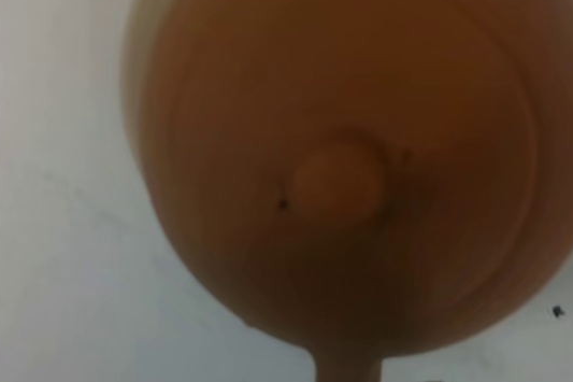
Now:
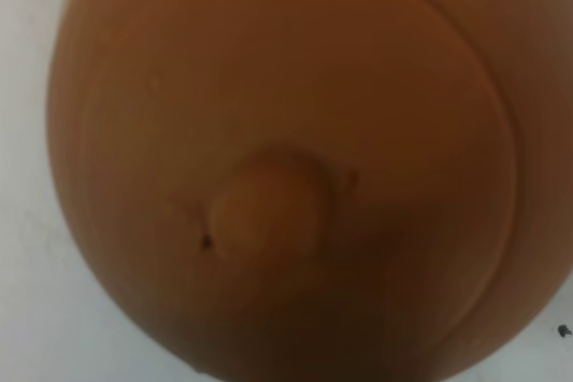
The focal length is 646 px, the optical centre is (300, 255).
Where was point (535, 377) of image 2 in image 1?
[530, 353]
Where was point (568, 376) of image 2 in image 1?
[560, 353]
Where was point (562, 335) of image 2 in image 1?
[557, 315]
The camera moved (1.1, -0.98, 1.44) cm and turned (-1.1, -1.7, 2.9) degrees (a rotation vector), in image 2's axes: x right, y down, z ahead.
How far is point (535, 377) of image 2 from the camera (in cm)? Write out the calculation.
Same point in image 1: (530, 353)
Lens distortion: small
Corrected for the turn = (530, 353) rotated by (1.1, 1.7, -2.9) degrees = (556, 329)
Shift in y = 329 - 377 = -48 px
Pixels from centre = 329 - 255 = 74 px
Depth = (focal length * move down - pixels from centre * move ahead) / shift = (646 * (-0.98) - 74 * 1.44) / (-48) = (-633.08 - 106.56) / (-48) = -739.64 / (-48) = 15.4 cm
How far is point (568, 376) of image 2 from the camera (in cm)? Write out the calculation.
Same point in image 1: (560, 353)
Lens distortion: small
Corrected for the turn = (560, 353) rotated by (1.1, 1.7, -2.9) degrees = (586, 328)
Shift in y = 328 - 376 = -48 px
Pixels from centre = 328 - 255 = 73 px
Depth = (focal length * move down - pixels from centre * move ahead) / shift = (646 * (-0.98) - 73 * 1.44) / (-48) = (-633.08 - 105.12) / (-48) = -738.2 / (-48) = 15.4 cm
